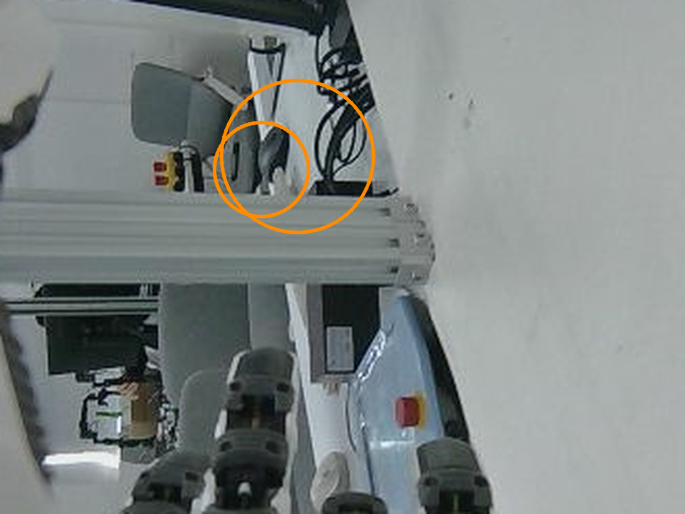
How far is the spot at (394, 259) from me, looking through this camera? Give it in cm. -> Somewhere near 70.9 centimeters.
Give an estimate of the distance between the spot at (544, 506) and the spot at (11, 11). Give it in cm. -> Estimated: 39.6 centimeters.
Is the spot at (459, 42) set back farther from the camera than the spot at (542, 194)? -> Yes.
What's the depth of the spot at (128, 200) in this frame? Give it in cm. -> It's roughly 73.1 centimeters from the lens.
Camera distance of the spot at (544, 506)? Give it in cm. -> It's 50.3 centimeters away.
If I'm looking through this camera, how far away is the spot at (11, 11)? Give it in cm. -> Roughly 19.8 centimeters.
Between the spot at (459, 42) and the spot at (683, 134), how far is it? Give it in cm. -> Just about 27.6 centimeters.
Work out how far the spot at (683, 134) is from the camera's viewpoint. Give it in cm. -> 38.6 centimeters or so.
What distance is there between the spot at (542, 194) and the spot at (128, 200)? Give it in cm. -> Best guess: 34.2 centimeters.
